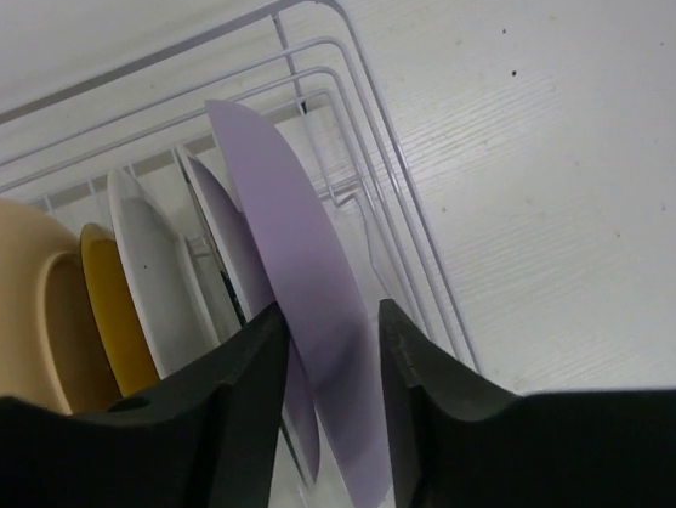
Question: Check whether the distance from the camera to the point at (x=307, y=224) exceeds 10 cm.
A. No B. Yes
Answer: B

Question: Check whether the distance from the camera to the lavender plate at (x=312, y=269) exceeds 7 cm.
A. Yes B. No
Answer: A

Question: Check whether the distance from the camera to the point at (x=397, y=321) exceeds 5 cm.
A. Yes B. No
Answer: A

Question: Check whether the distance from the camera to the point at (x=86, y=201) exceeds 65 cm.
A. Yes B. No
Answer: B

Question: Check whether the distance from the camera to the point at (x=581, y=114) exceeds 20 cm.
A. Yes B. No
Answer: A

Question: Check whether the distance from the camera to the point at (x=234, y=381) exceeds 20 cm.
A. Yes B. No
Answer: B

